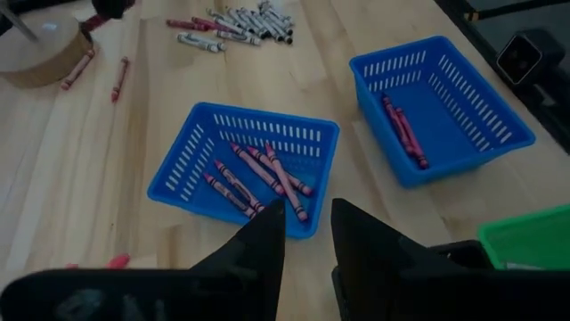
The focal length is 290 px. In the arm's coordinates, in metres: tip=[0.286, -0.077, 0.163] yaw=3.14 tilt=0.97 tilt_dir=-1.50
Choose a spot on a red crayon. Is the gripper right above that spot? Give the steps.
Red crayon: pixel (297, 184)
Going straight down, the gripper lands at: (321, 299)
Gap right in the image: about -0.016 m
Gap up in the image: about 0.105 m
Image right, in the arm's axes = (cos(yaw), sin(yaw)) = (cos(3.14), sin(3.14)) = (-1.000, 0.002)
Image up, in the arm's axes = (-sin(yaw), cos(yaw)) = (-0.002, -1.000)
Move = gap right * image right + gap up * image up = -0.016 * (-1.000, 0.002) + 0.105 * (-0.002, -1.000) = (0.016, -0.105) m
Goal = tip + move = (0.286, -0.077) + (0.016, -0.105) = (0.302, -0.182) m
Distance to move = sqrt(0.016^2 + (-0.105)^2) = 0.106 m
Lined up (within 0.02 m)? 0.106 >= 0.02, so no
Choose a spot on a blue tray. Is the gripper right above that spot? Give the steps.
Blue tray: pixel (301, 137)
Going straight down, the gripper lands at: (321, 299)
Gap right in the image: about -0.009 m
Gap up in the image: about 0.144 m
Image right, in the arm's axes = (cos(yaw), sin(yaw)) = (cos(3.14), sin(3.14)) = (-1.000, 0.002)
Image up, in the arm's axes = (-sin(yaw), cos(yaw)) = (-0.002, -1.000)
Move = gap right * image right + gap up * image up = -0.009 * (-1.000, 0.002) + 0.144 * (-0.002, -1.000) = (0.009, -0.144) m
Goal = tip + move = (0.286, -0.077) + (0.009, -0.144) = (0.295, -0.221) m
Distance to move = sqrt(0.009^2 + (-0.144)^2) = 0.144 m
Lined up (within 0.02 m)? 0.144 >= 0.02, so no
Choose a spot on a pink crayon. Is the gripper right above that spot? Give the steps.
Pink crayon: pixel (262, 173)
Going straight down, the gripper lands at: (321, 299)
Gap right in the image: about -0.054 m
Gap up in the image: about 0.121 m
Image right, in the arm's axes = (cos(yaw), sin(yaw)) = (cos(3.14), sin(3.14)) = (-1.000, 0.002)
Image up, in the arm's axes = (-sin(yaw), cos(yaw)) = (-0.002, -1.000)
Move = gap right * image right + gap up * image up = -0.054 * (-1.000, 0.002) + 0.121 * (-0.002, -1.000) = (0.054, -0.121) m
Goal = tip + move = (0.286, -0.077) + (0.054, -0.121) = (0.340, -0.198) m
Distance to move = sqrt(0.054^2 + (-0.121)^2) = 0.133 m
Lined up (within 0.02 m)? 0.133 >= 0.02, so no
